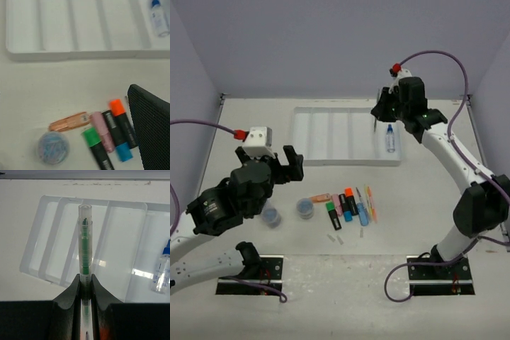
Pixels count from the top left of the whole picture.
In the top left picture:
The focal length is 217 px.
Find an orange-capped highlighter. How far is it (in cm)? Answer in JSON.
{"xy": [122, 122], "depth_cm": 45.7}
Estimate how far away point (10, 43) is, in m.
0.489
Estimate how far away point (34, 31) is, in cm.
51.3
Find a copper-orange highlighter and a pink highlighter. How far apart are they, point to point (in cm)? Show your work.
Copper-orange highlighter: pixel (69, 122), depth ~ 43.9 cm
Pink highlighter: pixel (99, 124), depth ~ 44.7 cm
Difference across the image ~ 6.4 cm
Depth difference = 44.7 - 43.9 = 0.8 cm
Total distance = sqrt(difference across the image**2 + depth difference**2) = sqrt(6.4**2 + 0.8**2) = 6.4 cm
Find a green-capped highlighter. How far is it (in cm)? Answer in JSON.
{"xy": [99, 155], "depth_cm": 42.2}
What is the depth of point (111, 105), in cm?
47.3
